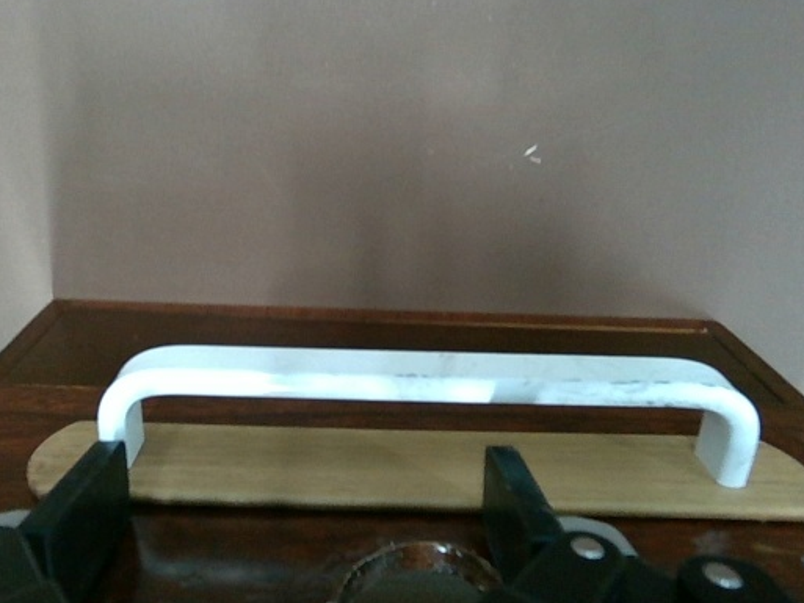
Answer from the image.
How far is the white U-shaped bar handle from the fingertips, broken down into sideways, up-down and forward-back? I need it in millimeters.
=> Left by 27 mm, up by 36 mm and back by 18 mm
